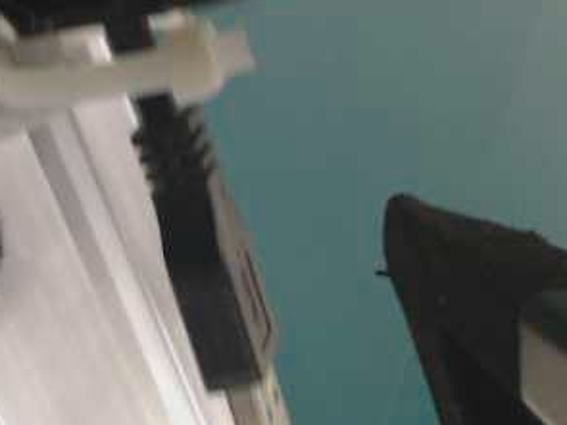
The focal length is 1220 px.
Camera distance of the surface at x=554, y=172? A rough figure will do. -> ~12 inches.
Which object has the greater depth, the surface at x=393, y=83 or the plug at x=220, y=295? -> The surface at x=393, y=83.
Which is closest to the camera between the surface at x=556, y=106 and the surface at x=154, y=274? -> The surface at x=154, y=274.
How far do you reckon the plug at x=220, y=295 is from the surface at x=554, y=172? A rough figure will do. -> ~7 inches.
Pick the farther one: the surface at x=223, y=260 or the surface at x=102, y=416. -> The surface at x=102, y=416.
